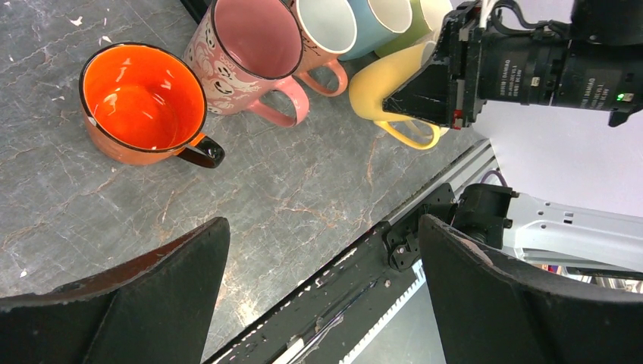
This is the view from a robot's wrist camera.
Q1. Counting sideways only, which of the light blue cup located at (384, 24) or the orange cup located at (139, 86) sits farther from the right side of the frame? Format: JSON
A1. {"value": "the orange cup"}

Q2. Would it be a mistake to describe the pink cup located at (237, 73) as being to the left of the orange cup located at (139, 86) in this photo? Format: JSON
A2. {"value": "yes"}

Q3. With a horizontal ruler's zero at the left edge of the photo, which has the smaller reading, the light blue cup located at (384, 24) or the pink cup located at (237, 73)? Format: JSON
A3. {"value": "the pink cup"}

Q4. If the gripper ignored the item closer to the image's top edge, which of the light blue cup located at (384, 24) or the orange cup located at (139, 86) would it pick? Format: JSON
A4. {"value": "the orange cup"}

